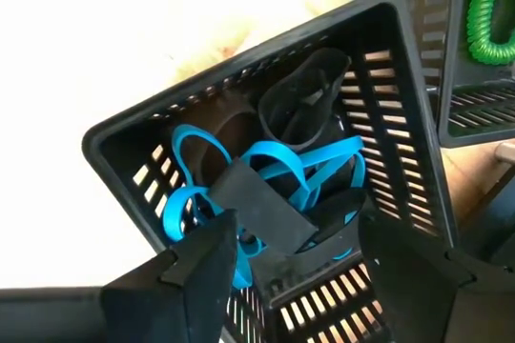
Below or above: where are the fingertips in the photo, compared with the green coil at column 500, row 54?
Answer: Below.
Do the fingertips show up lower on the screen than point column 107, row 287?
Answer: No.
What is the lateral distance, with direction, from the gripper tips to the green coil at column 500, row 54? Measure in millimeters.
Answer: Right: 112 mm.
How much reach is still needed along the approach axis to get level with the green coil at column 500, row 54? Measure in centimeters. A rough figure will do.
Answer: 8 cm.
